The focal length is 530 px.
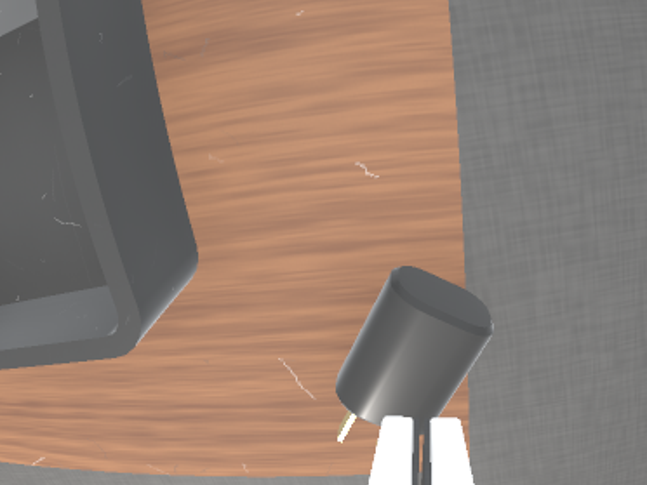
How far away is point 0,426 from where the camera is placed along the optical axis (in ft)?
0.628

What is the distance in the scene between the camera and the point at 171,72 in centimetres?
13.3

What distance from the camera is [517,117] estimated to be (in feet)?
0.409

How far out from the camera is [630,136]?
12.1 centimetres

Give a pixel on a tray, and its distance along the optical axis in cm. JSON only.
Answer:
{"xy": [0, 181], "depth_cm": 14.8}

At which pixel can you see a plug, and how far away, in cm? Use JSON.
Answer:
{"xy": [413, 350], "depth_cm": 12.3}

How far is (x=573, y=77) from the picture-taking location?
0.119m

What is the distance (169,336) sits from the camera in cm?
16.1

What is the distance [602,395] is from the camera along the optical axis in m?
0.148
